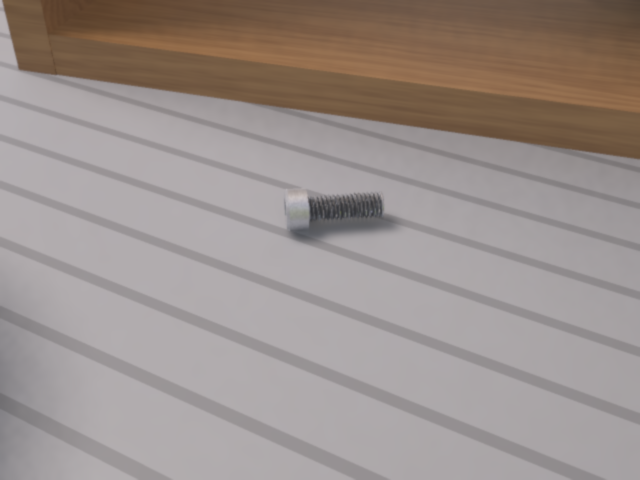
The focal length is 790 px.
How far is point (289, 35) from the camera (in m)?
0.307
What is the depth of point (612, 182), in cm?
25.6
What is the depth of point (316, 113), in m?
0.292
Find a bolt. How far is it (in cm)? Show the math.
Pixel: (328, 207)
Opposite edges: (284, 209), (383, 209)
Apparent span = 383 − 284 = 99 px
Actual span ≈ 2.9 cm
Depth = focal length × actual span ÷ apparent span = 790 × 2.9 ÷ 99 = 23.1 cm
